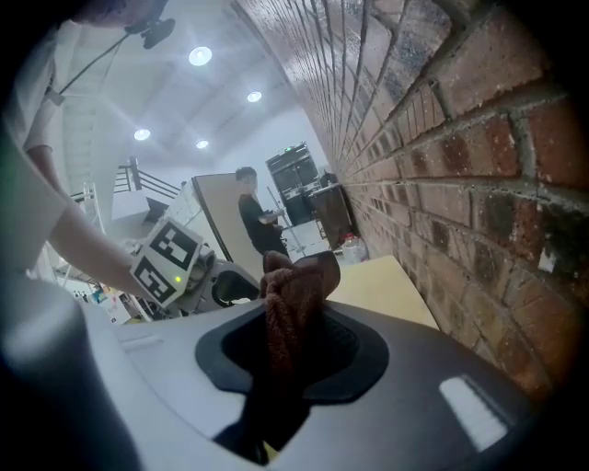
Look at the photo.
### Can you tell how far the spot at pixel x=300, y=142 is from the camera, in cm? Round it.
475 cm

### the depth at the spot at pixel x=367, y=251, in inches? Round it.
57 in

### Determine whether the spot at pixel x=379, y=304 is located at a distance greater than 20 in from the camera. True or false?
False

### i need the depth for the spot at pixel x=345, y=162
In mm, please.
928 mm

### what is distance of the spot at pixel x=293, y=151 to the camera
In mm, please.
4942 mm

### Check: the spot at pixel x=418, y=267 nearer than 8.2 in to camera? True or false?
False

